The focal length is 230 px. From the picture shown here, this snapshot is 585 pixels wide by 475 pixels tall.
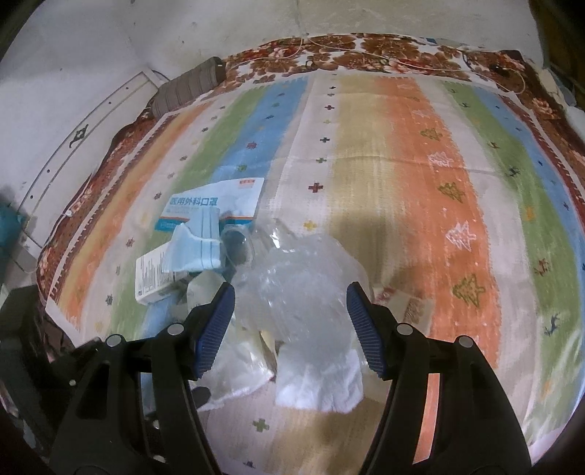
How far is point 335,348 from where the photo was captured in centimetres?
13.9

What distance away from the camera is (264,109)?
0.494 m

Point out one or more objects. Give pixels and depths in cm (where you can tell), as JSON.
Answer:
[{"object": "striped multicoloured blanket", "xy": [402, 146], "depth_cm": 30.7}, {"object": "crumpled clear plastic bag", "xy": [293, 292]}]

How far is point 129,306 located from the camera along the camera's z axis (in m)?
0.273

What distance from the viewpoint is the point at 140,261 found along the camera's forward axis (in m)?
0.281

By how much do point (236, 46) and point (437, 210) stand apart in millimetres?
1130

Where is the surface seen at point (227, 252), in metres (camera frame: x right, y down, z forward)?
(-0.077, 0.026, 0.266)

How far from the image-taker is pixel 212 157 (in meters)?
0.429

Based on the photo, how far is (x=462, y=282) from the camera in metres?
0.183

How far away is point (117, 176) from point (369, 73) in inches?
34.25

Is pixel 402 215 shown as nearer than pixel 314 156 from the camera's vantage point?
Yes

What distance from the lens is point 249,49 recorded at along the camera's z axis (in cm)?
79.6

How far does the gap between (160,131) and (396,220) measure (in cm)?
82.8

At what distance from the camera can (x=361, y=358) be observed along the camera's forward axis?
13.4cm

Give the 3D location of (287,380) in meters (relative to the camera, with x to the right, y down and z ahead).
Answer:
(-0.002, 0.106, 0.134)

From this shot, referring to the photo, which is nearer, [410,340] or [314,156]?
[410,340]

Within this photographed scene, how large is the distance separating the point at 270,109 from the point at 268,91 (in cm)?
14.2
